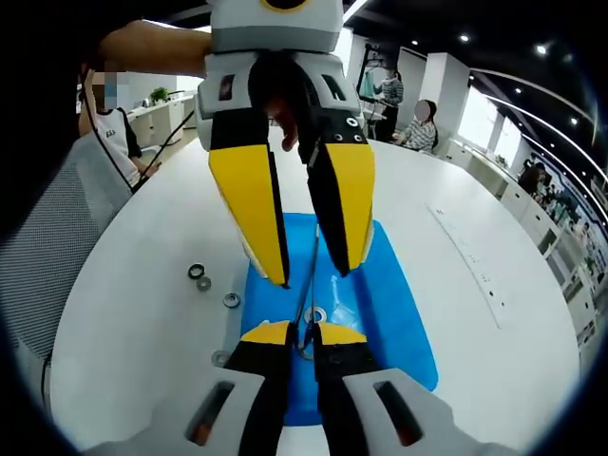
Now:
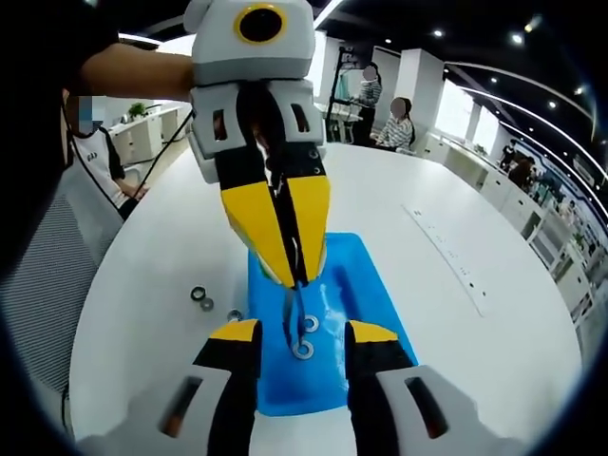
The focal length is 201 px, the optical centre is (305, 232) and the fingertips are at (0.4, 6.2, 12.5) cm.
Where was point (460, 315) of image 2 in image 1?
[478, 324]
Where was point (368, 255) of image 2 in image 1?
[390, 246]
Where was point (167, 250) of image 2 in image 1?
[172, 225]
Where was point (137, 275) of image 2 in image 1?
[137, 248]
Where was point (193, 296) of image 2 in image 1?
[190, 274]
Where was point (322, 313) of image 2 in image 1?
[331, 306]
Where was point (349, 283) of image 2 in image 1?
[364, 275]
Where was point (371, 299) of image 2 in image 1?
[389, 294]
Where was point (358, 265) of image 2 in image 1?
[377, 256]
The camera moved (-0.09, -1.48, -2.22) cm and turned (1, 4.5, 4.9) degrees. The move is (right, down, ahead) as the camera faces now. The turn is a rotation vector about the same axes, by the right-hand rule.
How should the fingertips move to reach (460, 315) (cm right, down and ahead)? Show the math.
Same point in image 1: (478, 324)
Lens distortion: too large to triangulate
Depth by eye ≈ 20.0 cm
Right of the camera ≈ 21.7 cm
Down from the camera ≈ 11.7 cm
Offset = (right, down, depth) − fingertips = (21.7, 11.7, 20.0) − (0.4, 6.2, 12.5) = (21.3, 5.5, 7.5) cm
Would the fingertips close on that exact spot? no
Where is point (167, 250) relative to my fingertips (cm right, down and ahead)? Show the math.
Same point in image 1: (172, 225)
Lens distortion: too large to triangulate
Depth by eye ≈ 23.7 cm
Right of the camera ≈ -19.5 cm
Down from the camera ≈ 2.6 cm
Offset = (right, down, depth) − fingertips = (-19.5, 2.6, 23.7) − (0.4, 6.2, 12.5) = (-19.9, -3.6, 11.2) cm
Would the fingertips close on that exact spot? no
